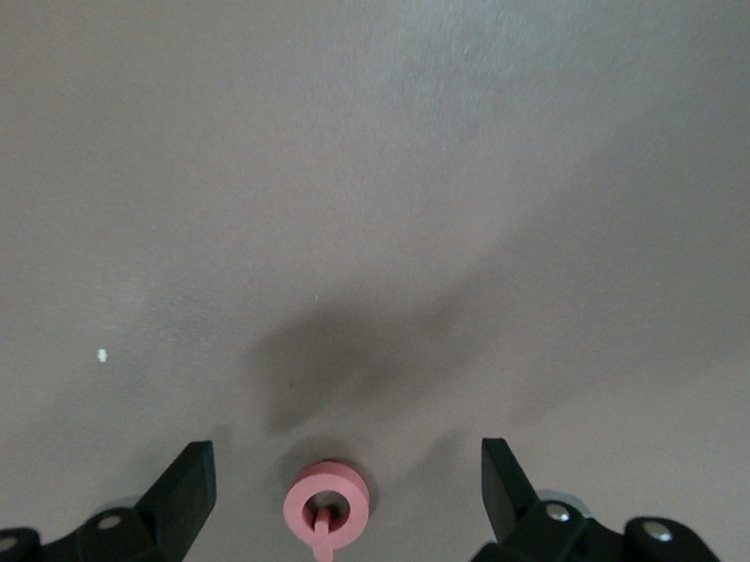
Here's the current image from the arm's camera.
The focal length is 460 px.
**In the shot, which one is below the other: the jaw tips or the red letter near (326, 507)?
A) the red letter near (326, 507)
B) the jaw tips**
A) the red letter near (326, 507)

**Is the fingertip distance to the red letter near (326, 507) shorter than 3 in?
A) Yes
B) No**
A) Yes

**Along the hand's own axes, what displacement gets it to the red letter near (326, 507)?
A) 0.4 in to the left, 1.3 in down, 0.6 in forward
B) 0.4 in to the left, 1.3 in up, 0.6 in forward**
A) 0.4 in to the left, 1.3 in down, 0.6 in forward

